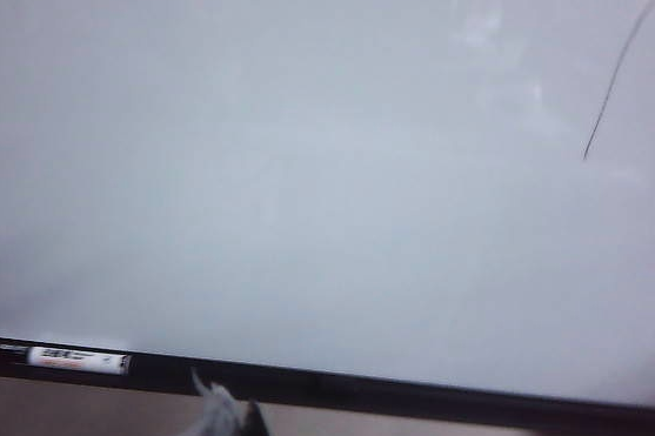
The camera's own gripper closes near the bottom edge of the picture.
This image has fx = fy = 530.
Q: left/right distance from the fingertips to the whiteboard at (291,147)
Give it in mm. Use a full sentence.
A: The lateral move that lines the hand up with the whiteboard at (291,147) is 8 mm to the right.
